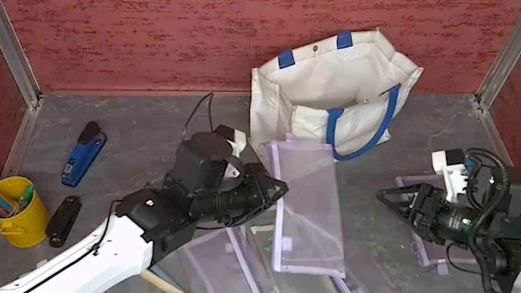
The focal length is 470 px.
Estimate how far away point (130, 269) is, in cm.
53.9
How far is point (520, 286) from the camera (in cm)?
55.8
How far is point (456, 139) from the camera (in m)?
1.149
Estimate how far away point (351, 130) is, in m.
1.001
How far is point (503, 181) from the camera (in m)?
0.620
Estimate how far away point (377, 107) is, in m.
1.008
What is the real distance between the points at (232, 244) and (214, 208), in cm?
28.9
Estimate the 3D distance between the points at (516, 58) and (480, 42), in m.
0.096
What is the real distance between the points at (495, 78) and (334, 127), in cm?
55.4
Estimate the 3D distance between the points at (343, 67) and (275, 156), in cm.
38.7
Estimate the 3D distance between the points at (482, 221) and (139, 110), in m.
0.825
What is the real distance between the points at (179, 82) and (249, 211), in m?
0.633
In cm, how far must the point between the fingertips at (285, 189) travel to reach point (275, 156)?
5.9
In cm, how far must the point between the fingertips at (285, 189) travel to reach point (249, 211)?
10.3
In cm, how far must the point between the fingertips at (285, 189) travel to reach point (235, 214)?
12.0
